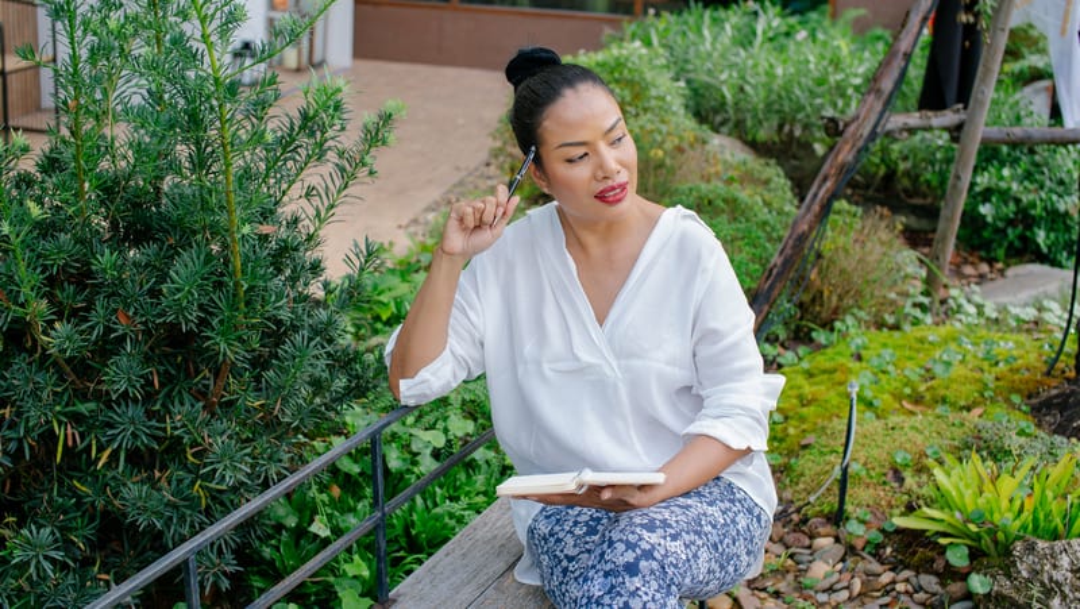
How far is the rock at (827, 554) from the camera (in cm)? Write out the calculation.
Endpoints: (814, 560), (843, 545)
Physical size ~ 10.2 cm
Apparent size = sqrt((843 - 814)**2 + (560 - 545)**2) = 33 px
Focal length ~ 1160 px
Distance = focal length * physical size / apparent size = 1160 * 10.2 / 33 = 358.5 cm
